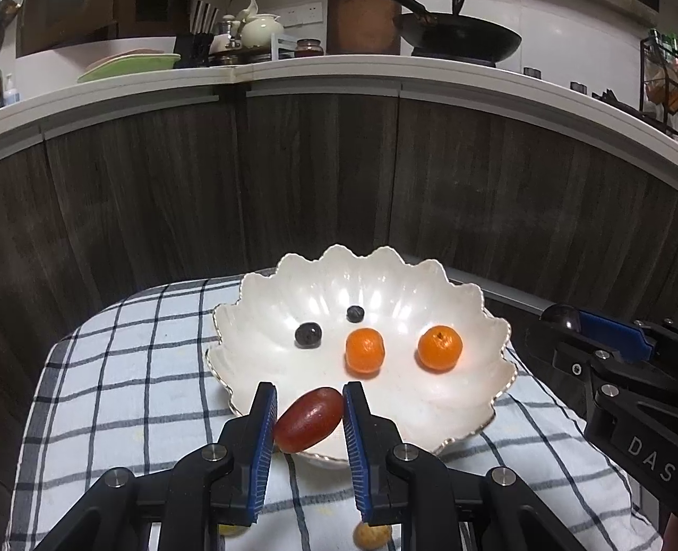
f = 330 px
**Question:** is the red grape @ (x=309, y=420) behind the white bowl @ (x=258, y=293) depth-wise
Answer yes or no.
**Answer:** No

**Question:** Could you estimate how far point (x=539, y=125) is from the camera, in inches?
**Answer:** About 16.4 inches

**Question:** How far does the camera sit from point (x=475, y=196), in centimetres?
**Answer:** About 53.3 centimetres

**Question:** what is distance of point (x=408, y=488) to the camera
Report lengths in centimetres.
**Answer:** About 6.4 centimetres

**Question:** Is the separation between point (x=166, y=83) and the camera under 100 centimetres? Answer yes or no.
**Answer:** Yes

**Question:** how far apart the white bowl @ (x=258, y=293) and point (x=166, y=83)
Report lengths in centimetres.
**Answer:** About 45.5 centimetres

